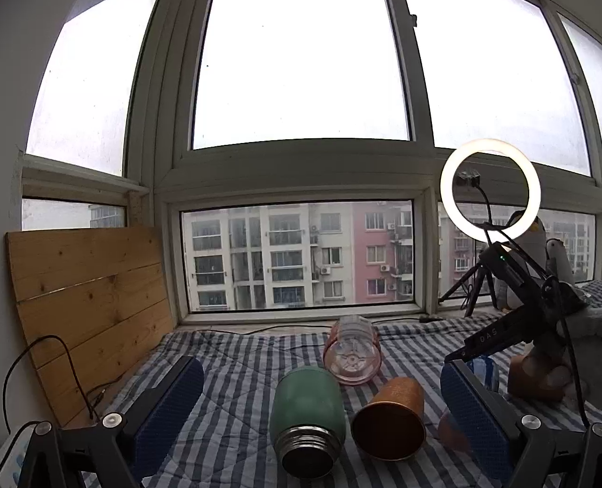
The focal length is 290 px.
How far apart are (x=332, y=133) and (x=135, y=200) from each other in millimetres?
509

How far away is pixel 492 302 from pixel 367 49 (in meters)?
0.812

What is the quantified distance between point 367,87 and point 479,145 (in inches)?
13.30

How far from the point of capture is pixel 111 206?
0.541 meters

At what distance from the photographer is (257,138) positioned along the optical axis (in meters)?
0.702

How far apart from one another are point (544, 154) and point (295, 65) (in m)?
0.894

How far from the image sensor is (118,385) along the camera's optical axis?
0.361m

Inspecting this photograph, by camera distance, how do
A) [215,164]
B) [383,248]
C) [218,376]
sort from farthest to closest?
1. [383,248]
2. [215,164]
3. [218,376]

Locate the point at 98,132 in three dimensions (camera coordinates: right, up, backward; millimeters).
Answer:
(-458, 261, -498)

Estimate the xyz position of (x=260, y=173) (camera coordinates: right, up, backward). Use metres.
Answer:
(-0.099, 0.171, -0.682)

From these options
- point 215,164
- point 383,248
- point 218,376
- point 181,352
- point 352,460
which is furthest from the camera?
point 383,248

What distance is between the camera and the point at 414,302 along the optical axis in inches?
29.24

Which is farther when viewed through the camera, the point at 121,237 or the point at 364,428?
the point at 121,237

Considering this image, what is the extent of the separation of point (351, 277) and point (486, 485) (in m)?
0.625

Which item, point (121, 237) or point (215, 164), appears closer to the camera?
point (121, 237)

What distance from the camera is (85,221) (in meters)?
0.461

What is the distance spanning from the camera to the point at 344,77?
0.694 m

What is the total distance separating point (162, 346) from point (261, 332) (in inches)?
9.51

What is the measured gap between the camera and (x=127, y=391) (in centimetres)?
33.9

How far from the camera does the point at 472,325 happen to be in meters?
0.529

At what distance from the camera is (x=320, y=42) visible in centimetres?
68.8

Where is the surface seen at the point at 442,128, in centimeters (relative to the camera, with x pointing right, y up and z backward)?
(39.7, 34.5, -71.3)

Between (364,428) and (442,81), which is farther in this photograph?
(442,81)
